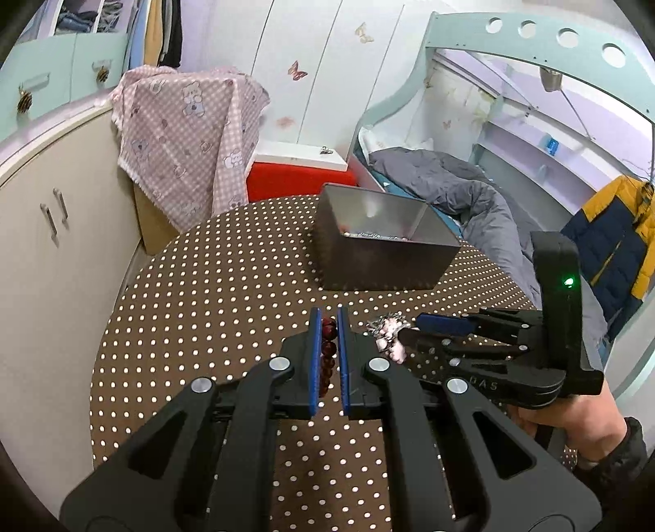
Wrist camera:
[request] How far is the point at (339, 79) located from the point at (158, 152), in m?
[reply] 1.180 meters
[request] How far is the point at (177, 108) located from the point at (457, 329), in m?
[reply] 0.979 meters
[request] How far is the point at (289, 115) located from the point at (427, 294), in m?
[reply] 1.537 meters
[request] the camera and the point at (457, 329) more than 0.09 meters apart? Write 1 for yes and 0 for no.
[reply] 1
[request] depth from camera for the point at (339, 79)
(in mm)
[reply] 1337 millimeters
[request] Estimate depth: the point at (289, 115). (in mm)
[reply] 1439 millimeters
